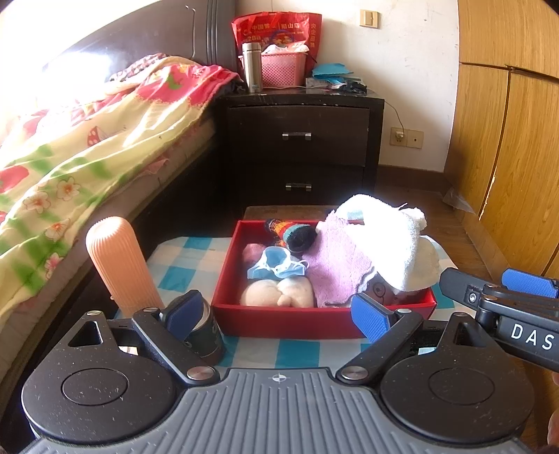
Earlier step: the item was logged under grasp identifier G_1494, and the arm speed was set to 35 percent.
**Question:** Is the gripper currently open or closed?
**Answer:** It is open.

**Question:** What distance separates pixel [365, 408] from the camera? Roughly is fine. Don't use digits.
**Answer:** four centimetres

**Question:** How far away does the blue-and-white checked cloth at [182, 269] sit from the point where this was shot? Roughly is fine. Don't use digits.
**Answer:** forty-four centimetres

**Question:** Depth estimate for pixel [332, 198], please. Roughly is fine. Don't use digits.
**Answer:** eighty-nine centimetres

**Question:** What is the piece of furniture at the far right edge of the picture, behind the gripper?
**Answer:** A wooden cabinet

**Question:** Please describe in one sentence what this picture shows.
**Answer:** A robotic gripper is positioned in a bedroom before a red container filled with soft toys, with a bed on the left, a dark chest of drawers behind and wooden cabinet doors on the right.

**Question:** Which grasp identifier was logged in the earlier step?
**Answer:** G_1494

